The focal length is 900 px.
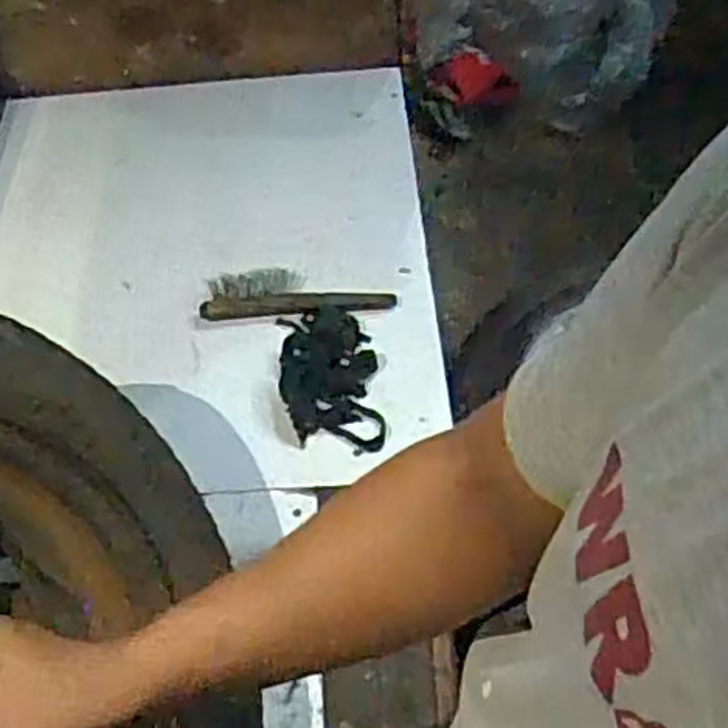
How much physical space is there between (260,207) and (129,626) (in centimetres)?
59.7

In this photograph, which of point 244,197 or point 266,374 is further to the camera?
point 244,197

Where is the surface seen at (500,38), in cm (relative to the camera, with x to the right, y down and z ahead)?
(28.0, -67.8, 184.4)

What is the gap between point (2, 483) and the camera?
596 mm

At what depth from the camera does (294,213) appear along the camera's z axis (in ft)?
3.59

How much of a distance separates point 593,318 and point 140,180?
83.9 centimetres

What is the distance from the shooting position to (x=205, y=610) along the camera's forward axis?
0.45m

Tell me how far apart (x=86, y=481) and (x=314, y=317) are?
367 mm

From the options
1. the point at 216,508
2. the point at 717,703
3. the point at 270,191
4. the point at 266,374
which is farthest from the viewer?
the point at 270,191

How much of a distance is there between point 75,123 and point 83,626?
27.49 inches

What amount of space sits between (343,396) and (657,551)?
63.7 cm

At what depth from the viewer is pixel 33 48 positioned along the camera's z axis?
1.10 m

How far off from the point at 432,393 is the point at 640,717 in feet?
2.10

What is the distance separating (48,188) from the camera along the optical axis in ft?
3.54

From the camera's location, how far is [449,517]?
0.45m

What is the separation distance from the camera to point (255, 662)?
448mm

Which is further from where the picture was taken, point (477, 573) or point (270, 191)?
point (270, 191)

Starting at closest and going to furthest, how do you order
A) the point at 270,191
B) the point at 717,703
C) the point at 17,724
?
1. the point at 717,703
2. the point at 17,724
3. the point at 270,191

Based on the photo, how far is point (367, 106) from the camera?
112.3 cm

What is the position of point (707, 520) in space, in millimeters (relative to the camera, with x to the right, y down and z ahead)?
(90, 41, 250)

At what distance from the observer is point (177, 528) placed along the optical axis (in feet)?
2.21

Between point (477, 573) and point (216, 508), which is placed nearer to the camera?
point (477, 573)

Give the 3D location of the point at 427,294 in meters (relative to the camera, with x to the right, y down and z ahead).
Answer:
(0.067, -0.077, 0.980)
